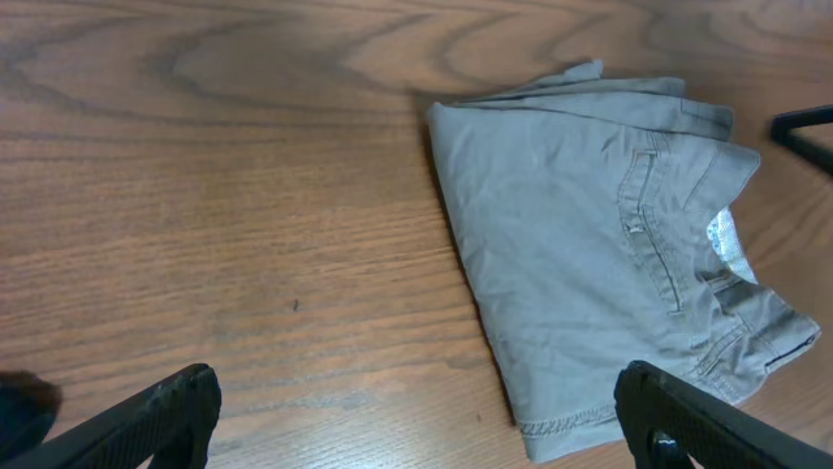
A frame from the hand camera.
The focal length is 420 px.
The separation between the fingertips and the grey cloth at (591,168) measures 31.7 cm.
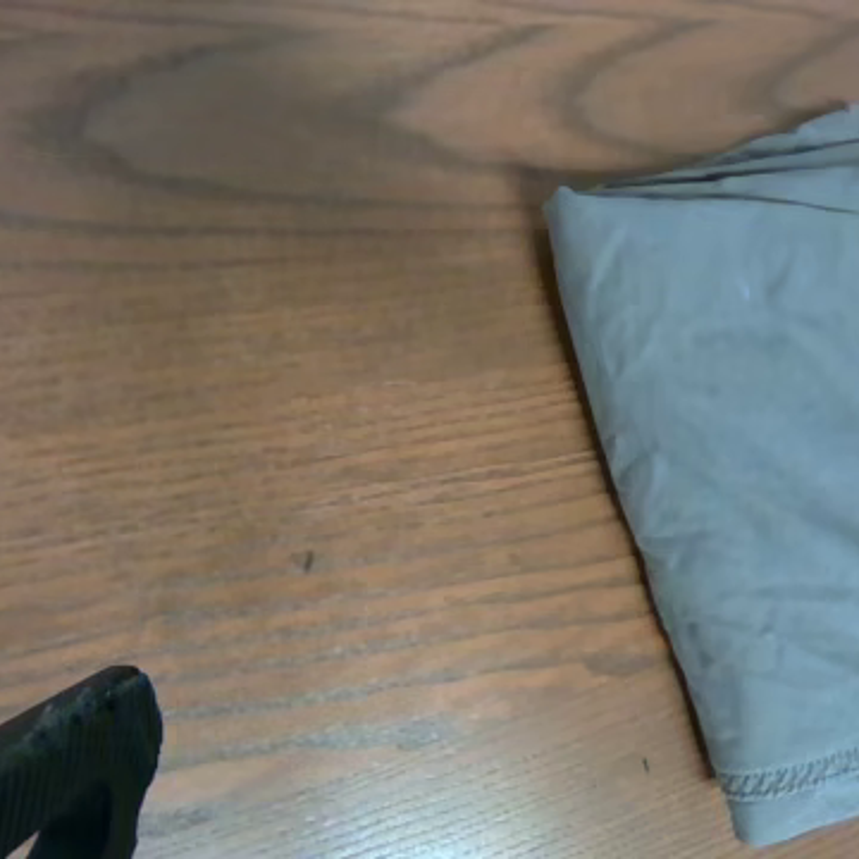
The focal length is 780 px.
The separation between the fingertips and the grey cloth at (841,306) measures 31.5 cm.
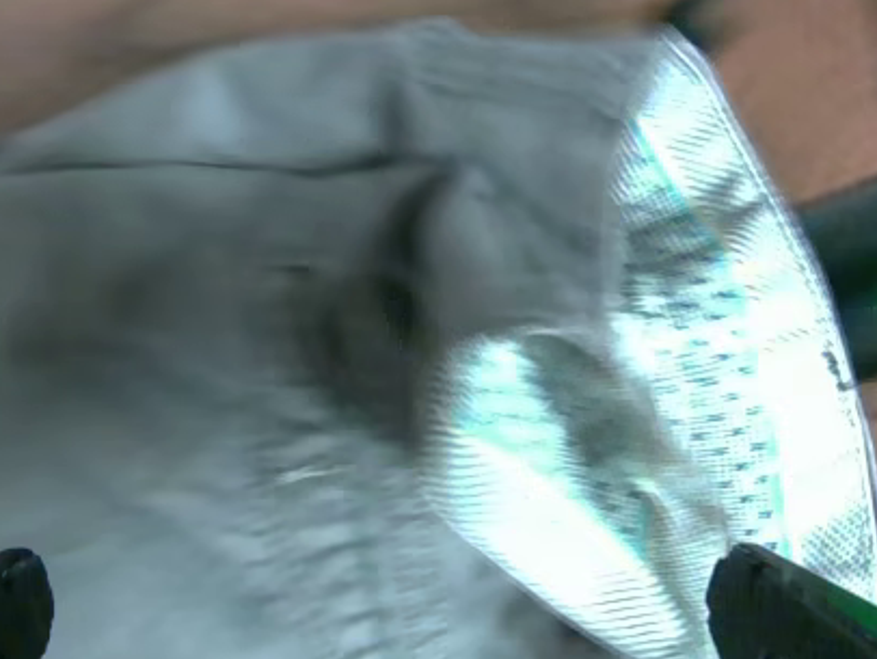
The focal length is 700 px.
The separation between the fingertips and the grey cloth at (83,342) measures 18.5 cm.
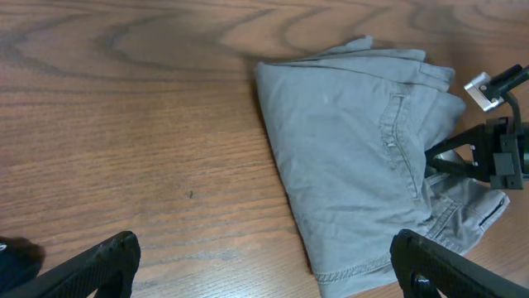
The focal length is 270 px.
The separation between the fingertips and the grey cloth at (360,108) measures 28.0 cm.
